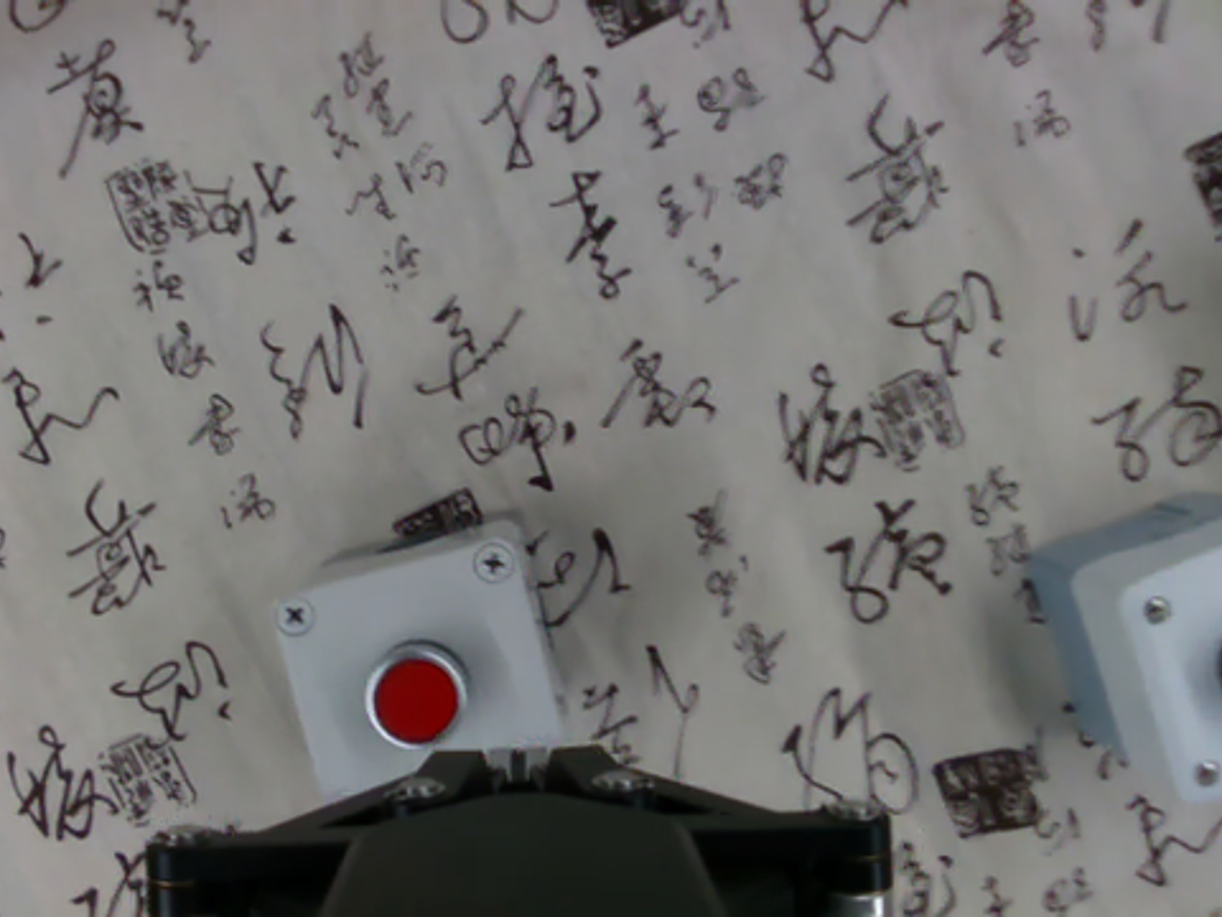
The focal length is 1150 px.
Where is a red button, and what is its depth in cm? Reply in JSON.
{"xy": [418, 691], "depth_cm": 31.4}
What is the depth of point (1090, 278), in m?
0.39
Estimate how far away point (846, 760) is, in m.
0.41
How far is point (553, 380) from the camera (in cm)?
39.6
